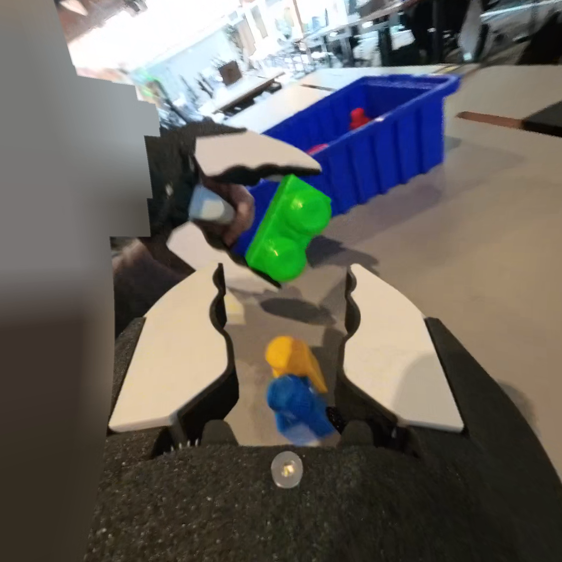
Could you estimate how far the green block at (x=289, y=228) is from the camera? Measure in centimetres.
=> 16.9 cm
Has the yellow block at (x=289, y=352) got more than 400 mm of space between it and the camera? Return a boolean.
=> False
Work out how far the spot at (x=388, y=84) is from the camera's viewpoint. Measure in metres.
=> 0.442 m
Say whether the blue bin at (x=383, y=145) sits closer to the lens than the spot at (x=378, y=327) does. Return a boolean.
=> False
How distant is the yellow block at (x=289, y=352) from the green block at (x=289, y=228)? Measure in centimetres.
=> 9.2 cm
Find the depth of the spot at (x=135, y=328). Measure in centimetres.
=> 8.6 cm
